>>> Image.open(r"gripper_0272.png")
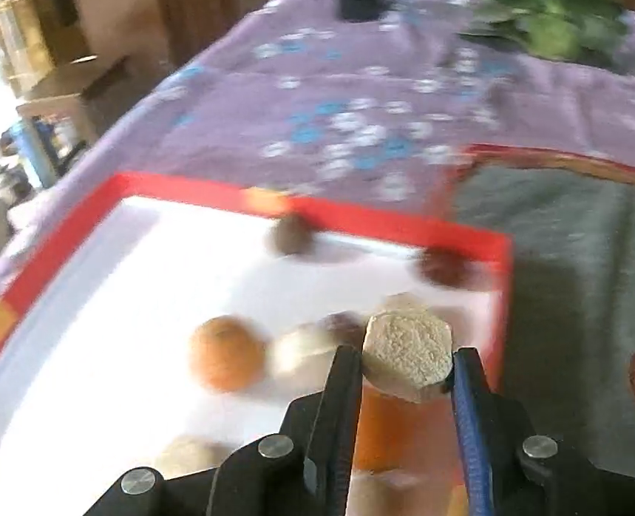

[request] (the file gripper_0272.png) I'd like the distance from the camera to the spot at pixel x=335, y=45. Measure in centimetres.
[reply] That's 44.6 centimeters.
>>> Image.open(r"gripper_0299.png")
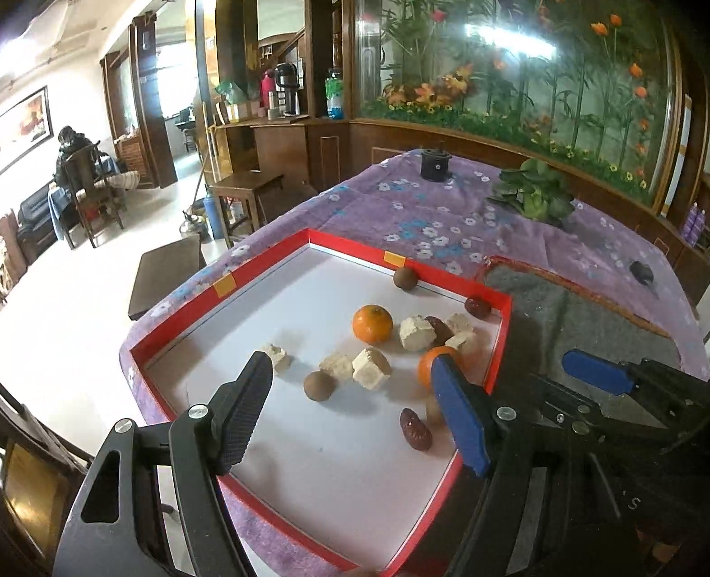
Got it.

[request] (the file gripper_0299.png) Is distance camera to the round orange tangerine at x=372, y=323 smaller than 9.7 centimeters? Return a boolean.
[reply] false
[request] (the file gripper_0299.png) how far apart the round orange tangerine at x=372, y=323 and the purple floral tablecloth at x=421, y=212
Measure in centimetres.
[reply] Around 28.9 centimeters, point to point.
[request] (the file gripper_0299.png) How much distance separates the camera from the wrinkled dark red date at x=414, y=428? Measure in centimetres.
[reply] Somewhere near 16.1 centimeters.
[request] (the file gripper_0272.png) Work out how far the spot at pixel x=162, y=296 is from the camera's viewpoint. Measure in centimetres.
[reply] The spot at pixel x=162, y=296 sits about 24.3 centimeters away.
